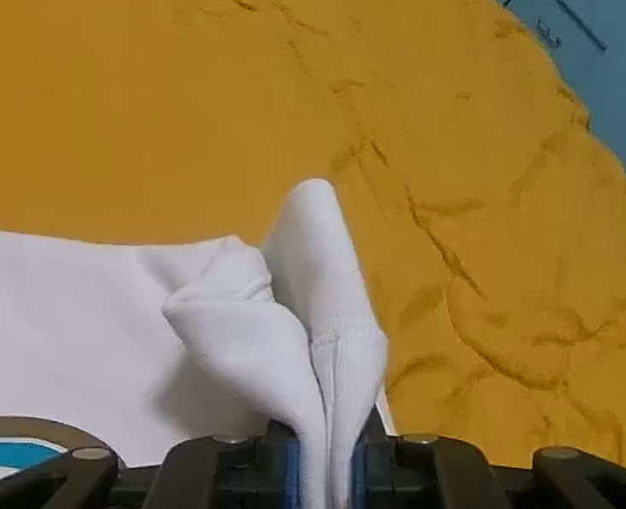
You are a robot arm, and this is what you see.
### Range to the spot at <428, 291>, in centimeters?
35.2 cm or so.

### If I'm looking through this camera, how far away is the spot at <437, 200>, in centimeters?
Somewhere near 41.5 cm.

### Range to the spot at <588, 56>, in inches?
Approximately 62.8 in.

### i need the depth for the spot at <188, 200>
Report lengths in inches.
It's about 12.5 in away.

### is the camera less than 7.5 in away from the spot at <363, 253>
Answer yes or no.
No

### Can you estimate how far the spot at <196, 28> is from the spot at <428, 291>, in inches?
Around 9.4 in, point to point.

